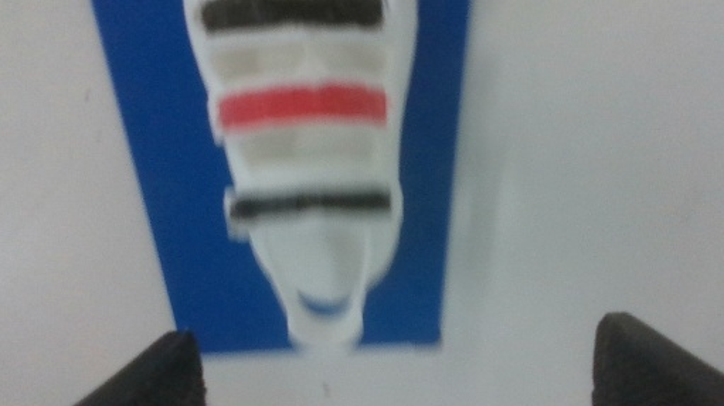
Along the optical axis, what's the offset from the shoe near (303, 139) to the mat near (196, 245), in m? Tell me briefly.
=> With the shoe near (303, 139) set to zero depth, the mat near (196, 245) sits at 0.051 m.
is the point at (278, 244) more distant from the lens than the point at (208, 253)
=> no
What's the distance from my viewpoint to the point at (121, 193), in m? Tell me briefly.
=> The camera is separated from the point at (121, 193) by 0.205 m.
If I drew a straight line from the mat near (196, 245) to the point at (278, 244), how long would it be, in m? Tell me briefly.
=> The 3D distance between the mat near (196, 245) and the point at (278, 244) comes to 0.046 m.
